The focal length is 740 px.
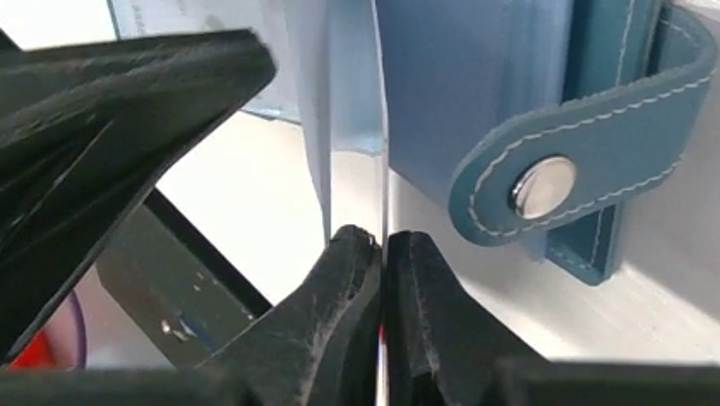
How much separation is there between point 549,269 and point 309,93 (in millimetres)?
69

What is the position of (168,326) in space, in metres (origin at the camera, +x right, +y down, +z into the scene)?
(-0.101, 0.065, 0.404)

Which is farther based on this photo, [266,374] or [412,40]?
[412,40]

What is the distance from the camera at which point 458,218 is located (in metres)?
0.100

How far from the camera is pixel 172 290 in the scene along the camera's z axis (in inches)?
14.96

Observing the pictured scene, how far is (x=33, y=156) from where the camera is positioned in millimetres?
117

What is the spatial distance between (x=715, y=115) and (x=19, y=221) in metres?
0.116

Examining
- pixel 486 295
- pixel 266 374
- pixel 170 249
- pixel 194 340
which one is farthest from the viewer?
pixel 194 340

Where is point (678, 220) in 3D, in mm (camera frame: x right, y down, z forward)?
(58, 3, 133)

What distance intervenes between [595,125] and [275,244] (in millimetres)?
179

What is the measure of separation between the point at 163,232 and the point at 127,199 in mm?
219

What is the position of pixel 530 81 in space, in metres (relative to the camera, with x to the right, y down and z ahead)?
(0.030, -0.022, 0.128)

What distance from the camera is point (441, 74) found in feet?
0.472

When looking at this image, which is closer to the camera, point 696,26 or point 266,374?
point 266,374

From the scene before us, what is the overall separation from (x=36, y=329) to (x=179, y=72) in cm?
5.4

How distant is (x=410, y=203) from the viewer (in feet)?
0.626

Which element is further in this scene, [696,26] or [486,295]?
[486,295]

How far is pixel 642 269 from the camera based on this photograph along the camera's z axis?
0.146 m

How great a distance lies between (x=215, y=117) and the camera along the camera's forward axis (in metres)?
0.140

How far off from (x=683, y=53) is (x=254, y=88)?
0.251ft

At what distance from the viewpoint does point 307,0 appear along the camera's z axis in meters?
0.159

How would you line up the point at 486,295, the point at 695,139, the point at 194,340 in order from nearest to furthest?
the point at 695,139, the point at 486,295, the point at 194,340

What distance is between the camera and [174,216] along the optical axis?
0.340 m
